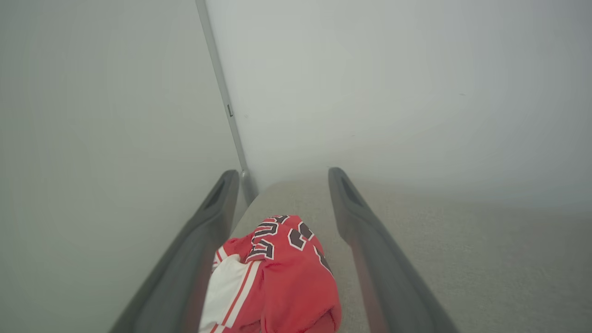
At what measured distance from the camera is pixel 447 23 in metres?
0.398

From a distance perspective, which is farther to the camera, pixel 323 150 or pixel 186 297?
pixel 323 150

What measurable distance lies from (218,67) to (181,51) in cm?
11.8

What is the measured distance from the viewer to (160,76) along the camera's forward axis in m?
0.419

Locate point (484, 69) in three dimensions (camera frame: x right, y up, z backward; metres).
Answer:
(0.362, 0.173, -0.414)

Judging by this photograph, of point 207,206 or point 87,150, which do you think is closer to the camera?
point 207,206

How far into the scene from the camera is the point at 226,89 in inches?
24.08

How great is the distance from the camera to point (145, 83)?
1.296 ft

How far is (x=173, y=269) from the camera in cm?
6.0

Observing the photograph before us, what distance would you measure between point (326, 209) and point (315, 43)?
1.158 feet

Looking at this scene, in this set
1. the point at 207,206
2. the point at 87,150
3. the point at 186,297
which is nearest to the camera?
the point at 186,297

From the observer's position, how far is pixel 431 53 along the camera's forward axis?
1.415 feet

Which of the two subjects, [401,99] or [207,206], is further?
[401,99]

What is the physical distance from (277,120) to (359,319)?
48.7 cm

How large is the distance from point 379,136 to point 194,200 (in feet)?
1.571

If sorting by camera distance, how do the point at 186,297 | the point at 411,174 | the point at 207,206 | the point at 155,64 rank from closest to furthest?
the point at 186,297 < the point at 207,206 < the point at 155,64 < the point at 411,174

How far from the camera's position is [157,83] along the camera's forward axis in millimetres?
416

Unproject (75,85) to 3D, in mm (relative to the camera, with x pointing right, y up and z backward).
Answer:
(-298, 102, -295)

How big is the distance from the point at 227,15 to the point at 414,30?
404 millimetres

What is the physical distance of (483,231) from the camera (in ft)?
1.187

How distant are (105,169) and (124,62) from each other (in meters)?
0.173

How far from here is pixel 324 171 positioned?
674mm

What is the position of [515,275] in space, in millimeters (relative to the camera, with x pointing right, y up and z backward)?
(306, -159, -293)
